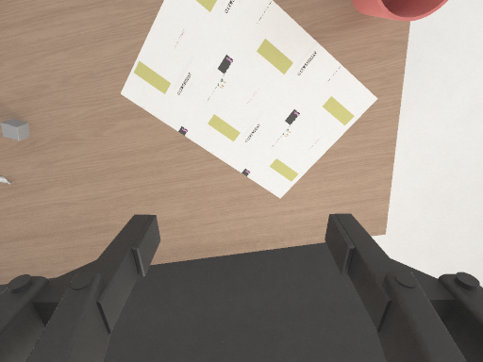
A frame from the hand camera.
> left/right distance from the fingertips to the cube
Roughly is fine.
left: 0.32 meters
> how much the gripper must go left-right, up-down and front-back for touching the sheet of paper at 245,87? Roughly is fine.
right: 0.01 meters, up: 0.02 meters, forward: 0.29 meters
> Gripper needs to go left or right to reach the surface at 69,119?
left
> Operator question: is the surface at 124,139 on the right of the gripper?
no
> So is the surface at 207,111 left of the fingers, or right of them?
left
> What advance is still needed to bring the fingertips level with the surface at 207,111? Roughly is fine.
0.29 meters
